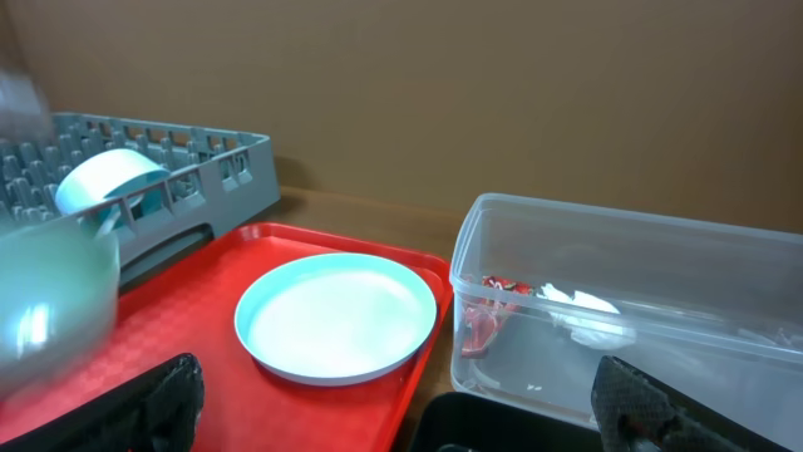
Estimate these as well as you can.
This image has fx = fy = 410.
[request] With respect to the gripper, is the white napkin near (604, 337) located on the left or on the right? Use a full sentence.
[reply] Compared with the jaws, the white napkin near (604, 337) is off to the right.
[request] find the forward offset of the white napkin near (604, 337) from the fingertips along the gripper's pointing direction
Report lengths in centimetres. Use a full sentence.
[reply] The white napkin near (604, 337) lies ahead of the gripper tips, along the gripper axis, by 13.3 cm.
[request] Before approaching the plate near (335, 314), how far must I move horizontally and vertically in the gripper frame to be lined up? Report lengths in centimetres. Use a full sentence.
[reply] The in-plane displacement from the gripper axis to the plate near (335, 314) amounts to 6.2 cm left and 17.2 cm down.
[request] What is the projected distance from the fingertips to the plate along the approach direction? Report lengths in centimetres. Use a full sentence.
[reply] Counting only the direction the gripper points, the plate is ahead of the jaw tips by 25.2 cm.
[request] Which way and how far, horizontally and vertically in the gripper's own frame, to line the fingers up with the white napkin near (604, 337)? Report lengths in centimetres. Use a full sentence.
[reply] The sideways and vertical offset from the gripper's axis to the white napkin near (604, 337) is 13.0 cm right and 10.0 cm down.
